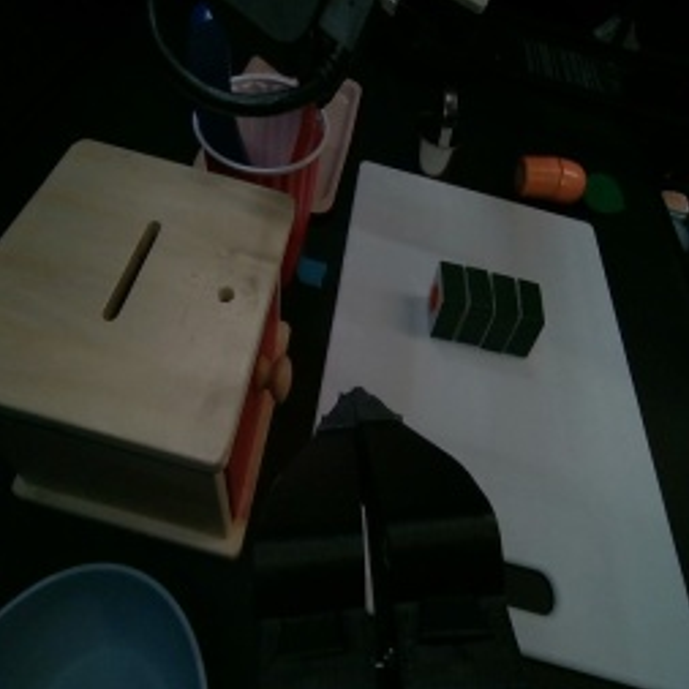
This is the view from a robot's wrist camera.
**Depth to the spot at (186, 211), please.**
~26.8 centimeters

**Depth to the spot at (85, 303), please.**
~22.6 centimeters

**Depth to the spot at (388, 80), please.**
~62.1 centimeters

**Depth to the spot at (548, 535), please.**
~31.2 centimeters

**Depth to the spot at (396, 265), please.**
~42.7 centimeters

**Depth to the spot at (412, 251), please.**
~44.0 centimeters

